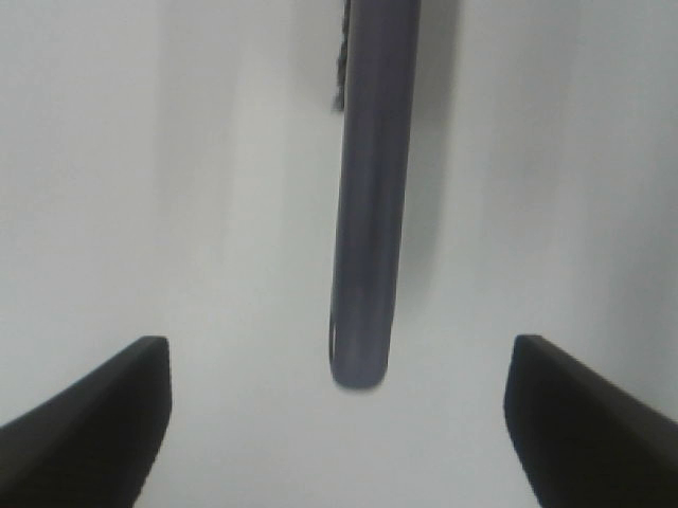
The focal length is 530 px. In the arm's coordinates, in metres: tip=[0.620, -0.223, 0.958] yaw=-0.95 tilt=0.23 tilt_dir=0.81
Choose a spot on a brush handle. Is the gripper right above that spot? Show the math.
Brush handle: at (371, 212)
Where the gripper would land: (344, 279)
Error right in the picture ≈ 0.010 m
Error up in the picture ≈ 0.028 m
Picture right, in the arm's axes = (cos(yaw), sin(yaw)) = (cos(-0.95), sin(-0.95)) = (0.582, -0.813)
Picture up, in the arm's axes = (-sin(yaw), cos(yaw)) = (0.813, 0.582)
Move = error right * picture right + error up * picture up = 0.010 * (0.582, -0.813) + 0.028 * (0.813, 0.582) = (0.029, 0.008) m
New position = tip + move = (0.620, -0.223) + (0.029, 0.008) = (0.649, -0.215) m
Length of the move = sqrt(0.029^2 + 0.008^2) = 0.030 m
Lined up (within 0.02 m)? 0.030 >= 0.02, so no
